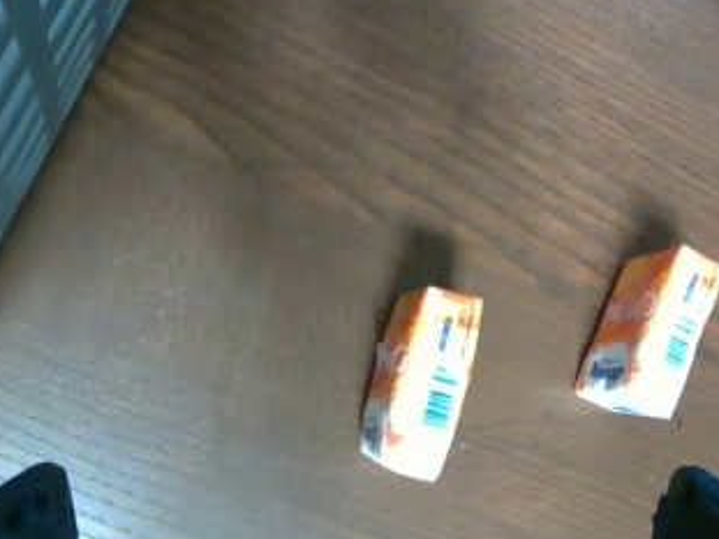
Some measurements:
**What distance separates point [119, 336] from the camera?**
322 mm

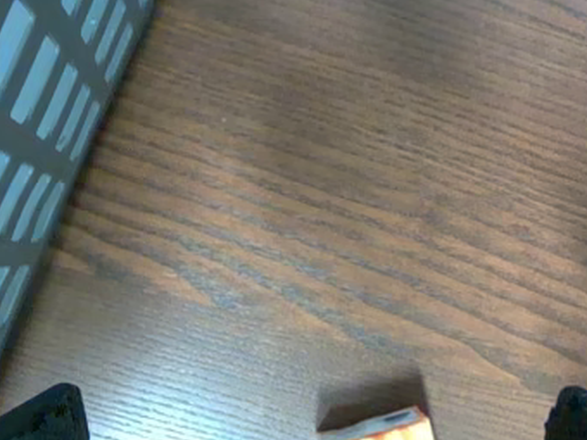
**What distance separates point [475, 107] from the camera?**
294 mm

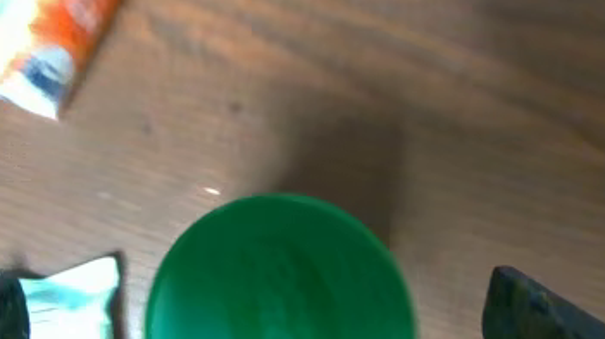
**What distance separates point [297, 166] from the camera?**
227 mm

